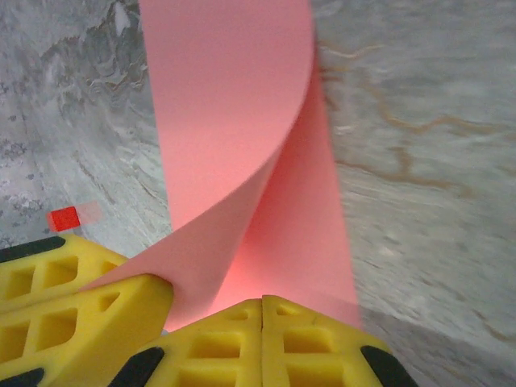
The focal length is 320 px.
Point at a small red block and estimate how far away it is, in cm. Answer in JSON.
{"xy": [61, 219], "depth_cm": 42.8}
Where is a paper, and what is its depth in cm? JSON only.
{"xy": [243, 122], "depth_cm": 13.6}
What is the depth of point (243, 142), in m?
0.139
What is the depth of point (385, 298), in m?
0.106
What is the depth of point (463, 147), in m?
0.078
